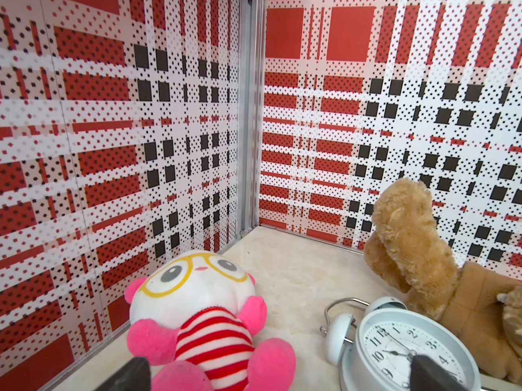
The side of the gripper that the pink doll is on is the left.
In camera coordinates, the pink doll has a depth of 216 millimetres.
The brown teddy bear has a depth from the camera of 220 millimetres.
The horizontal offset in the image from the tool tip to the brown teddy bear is 192 millimetres to the right.
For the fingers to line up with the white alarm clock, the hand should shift 94 millimetres to the right.
